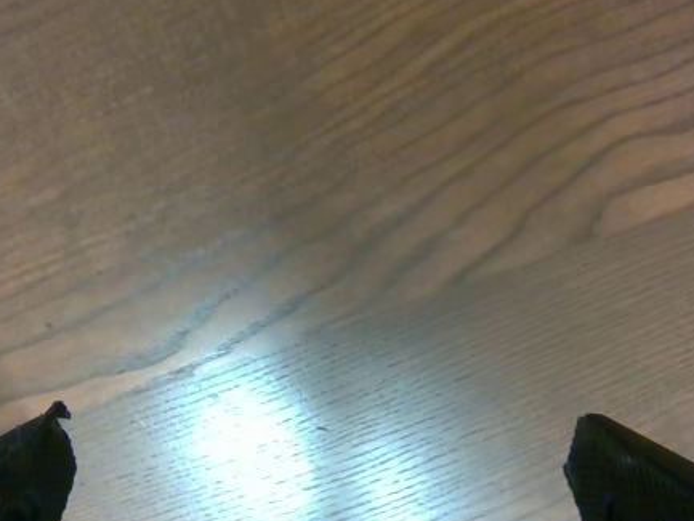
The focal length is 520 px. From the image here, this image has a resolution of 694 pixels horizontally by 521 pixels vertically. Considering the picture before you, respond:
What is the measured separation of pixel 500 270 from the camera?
10.85 inches

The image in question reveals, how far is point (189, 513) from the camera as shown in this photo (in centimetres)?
30.2

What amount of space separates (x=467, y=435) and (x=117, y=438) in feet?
0.654

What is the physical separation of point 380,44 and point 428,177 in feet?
0.220

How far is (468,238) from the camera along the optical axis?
271 millimetres

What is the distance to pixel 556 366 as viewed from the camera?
0.953ft

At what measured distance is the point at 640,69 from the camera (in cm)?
25.5

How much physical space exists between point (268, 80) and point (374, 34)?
0.177 ft

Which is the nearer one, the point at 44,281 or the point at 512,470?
the point at 44,281

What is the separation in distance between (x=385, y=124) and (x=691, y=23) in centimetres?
14.9

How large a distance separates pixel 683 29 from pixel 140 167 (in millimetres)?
267

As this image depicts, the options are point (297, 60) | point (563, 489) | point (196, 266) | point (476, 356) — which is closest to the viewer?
point (297, 60)

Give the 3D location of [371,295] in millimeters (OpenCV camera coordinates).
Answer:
(12, 19, 275)

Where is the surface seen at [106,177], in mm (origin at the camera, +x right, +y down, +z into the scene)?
(-121, -42, 254)

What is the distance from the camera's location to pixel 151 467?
293 millimetres

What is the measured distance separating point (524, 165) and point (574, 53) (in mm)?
56

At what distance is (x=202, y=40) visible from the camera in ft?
0.792

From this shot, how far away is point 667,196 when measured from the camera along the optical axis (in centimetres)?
27.1

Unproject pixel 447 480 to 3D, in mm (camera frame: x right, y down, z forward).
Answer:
(58, 128, 305)

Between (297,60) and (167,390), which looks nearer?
(297,60)

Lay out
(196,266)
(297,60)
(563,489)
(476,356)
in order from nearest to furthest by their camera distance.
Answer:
(297,60) < (196,266) < (476,356) < (563,489)

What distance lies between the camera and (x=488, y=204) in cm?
26.7

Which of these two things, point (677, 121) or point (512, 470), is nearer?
point (677, 121)
